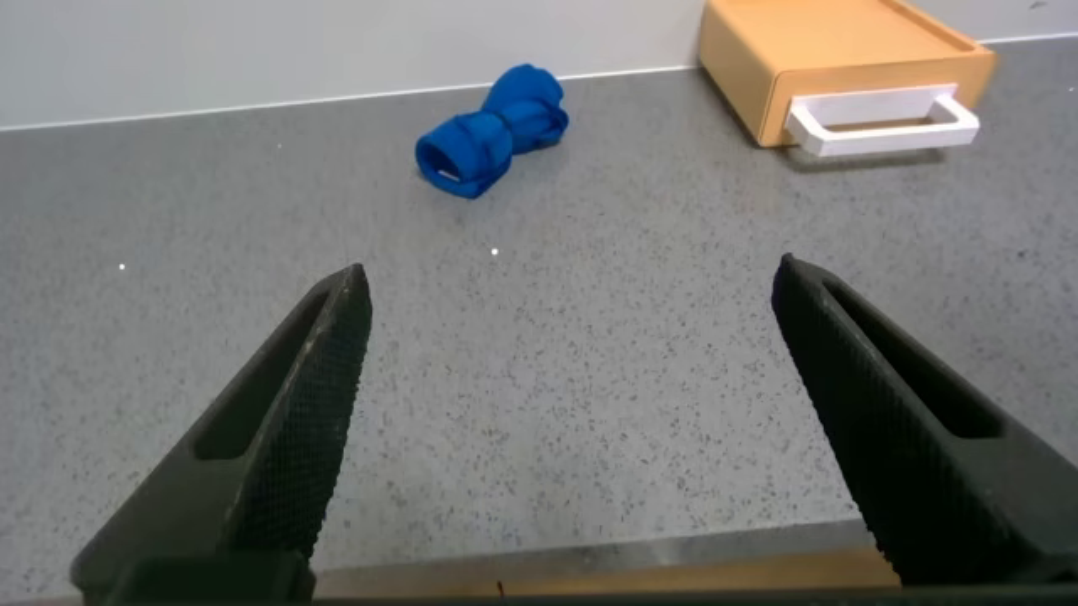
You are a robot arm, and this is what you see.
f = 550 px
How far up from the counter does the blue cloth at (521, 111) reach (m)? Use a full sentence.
In this pose, the height of the blue cloth at (521, 111) is 0.057 m.

